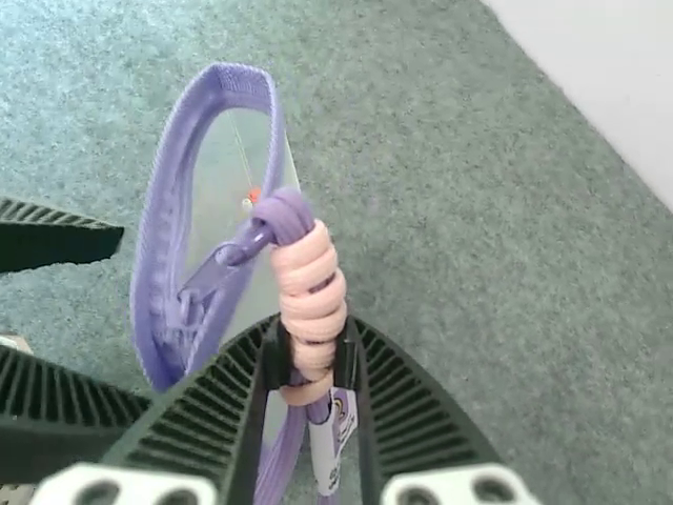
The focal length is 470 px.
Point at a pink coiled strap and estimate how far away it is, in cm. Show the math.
Pixel: (307, 278)
Edges: (281, 315), (347, 309)
Span in pixels = sqrt((347 - 281)^2 + (315 - 309)^2) = 66 px
Actual span ≈ 1.6 cm
Distance from the camera = focal length * actual span / span in pixels = 470 * 1.6 / 66 = 11.4 cm
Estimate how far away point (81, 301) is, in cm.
32.5
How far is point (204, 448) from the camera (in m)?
0.08
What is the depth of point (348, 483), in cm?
31.6
